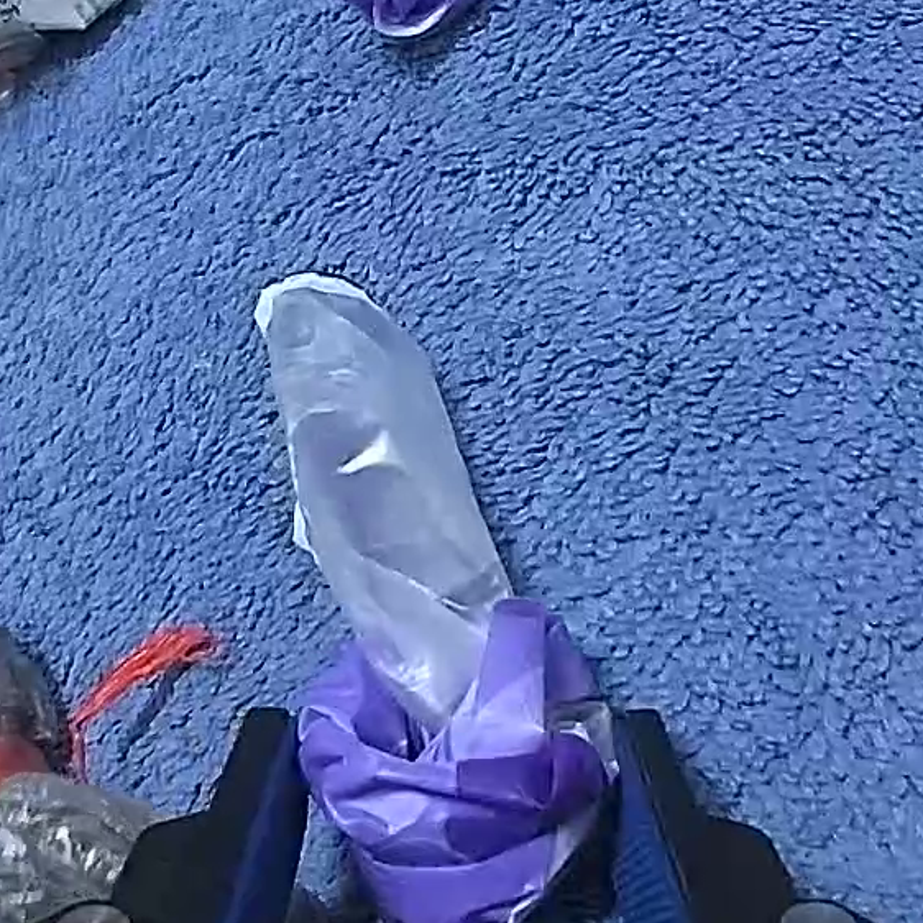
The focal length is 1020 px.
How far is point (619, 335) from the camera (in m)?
0.131
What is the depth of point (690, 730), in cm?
11.1
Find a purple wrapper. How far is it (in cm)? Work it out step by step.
Pixel: (463, 818)
Endpoints: (331, 819), (594, 743)
Size in pixels = sqrt((594 - 331)^2 + (819 - 743)^2) = 274 px
Physical size ≈ 2.9 cm
Distance = focal length * physical size / size in pixels = 1020 * 2.9 / 274 = 10.8 cm
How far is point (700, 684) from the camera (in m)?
0.112
